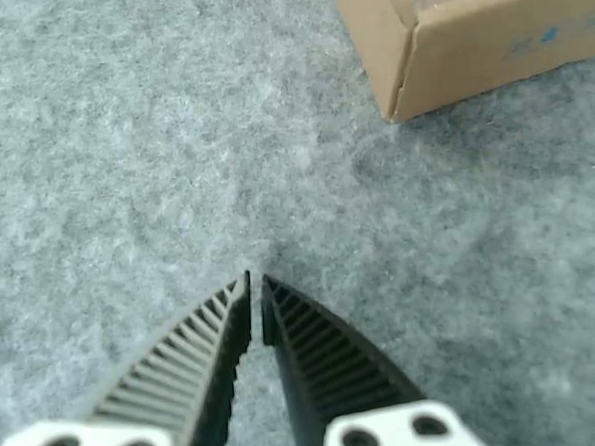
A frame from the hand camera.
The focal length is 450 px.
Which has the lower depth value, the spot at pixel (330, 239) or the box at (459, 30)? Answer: The box at (459, 30).
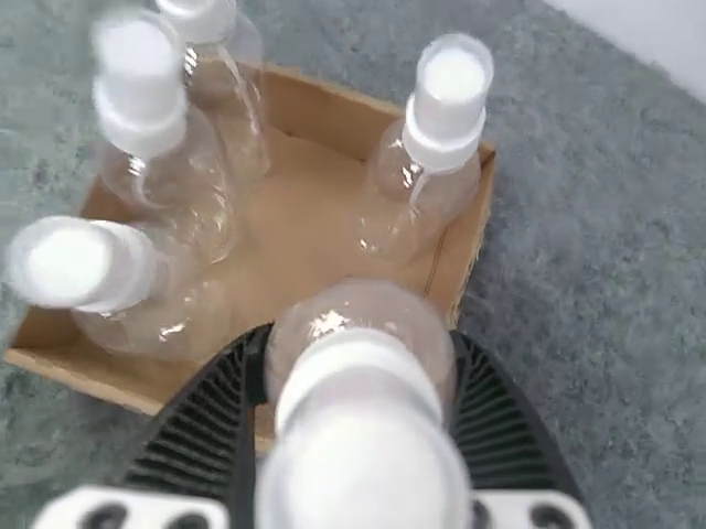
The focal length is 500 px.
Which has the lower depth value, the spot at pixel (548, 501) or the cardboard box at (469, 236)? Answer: The spot at pixel (548, 501).
